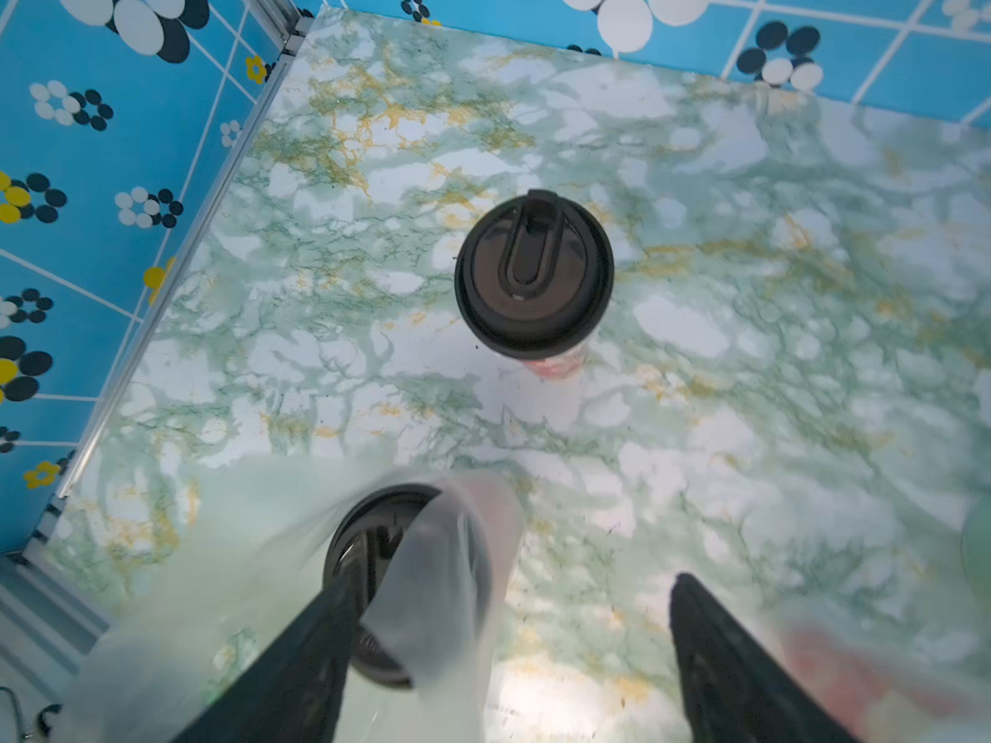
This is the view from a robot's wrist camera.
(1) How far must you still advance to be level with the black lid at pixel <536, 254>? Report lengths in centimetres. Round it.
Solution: 15 centimetres.
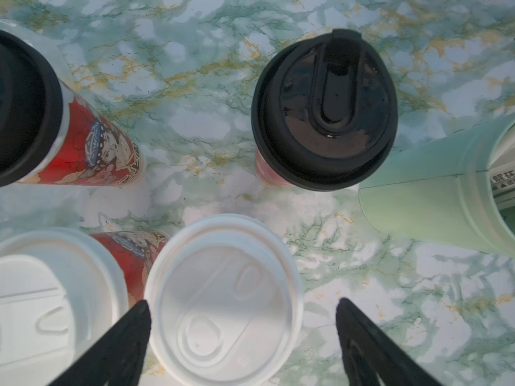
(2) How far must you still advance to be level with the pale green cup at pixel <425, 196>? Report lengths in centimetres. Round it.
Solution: 12 centimetres.
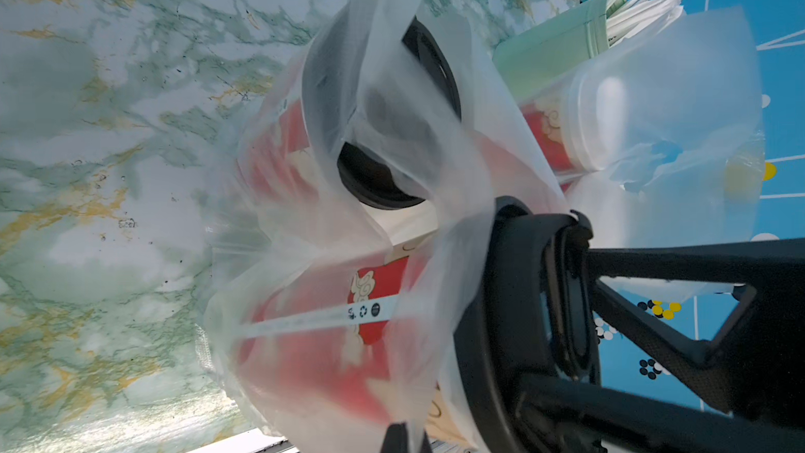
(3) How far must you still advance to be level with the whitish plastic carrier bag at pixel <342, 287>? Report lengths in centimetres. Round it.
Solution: 6 centimetres.
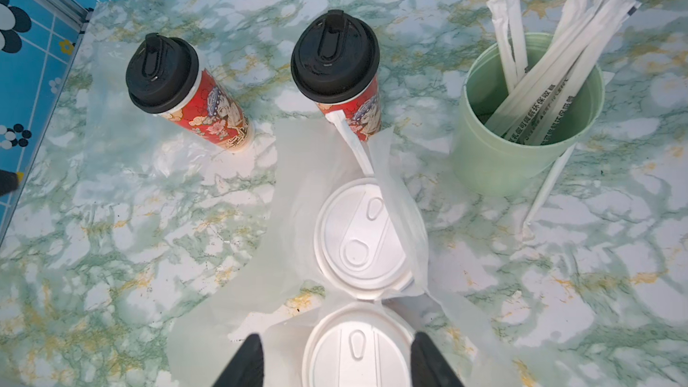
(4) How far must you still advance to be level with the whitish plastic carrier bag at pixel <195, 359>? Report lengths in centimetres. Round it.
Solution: 21 centimetres.
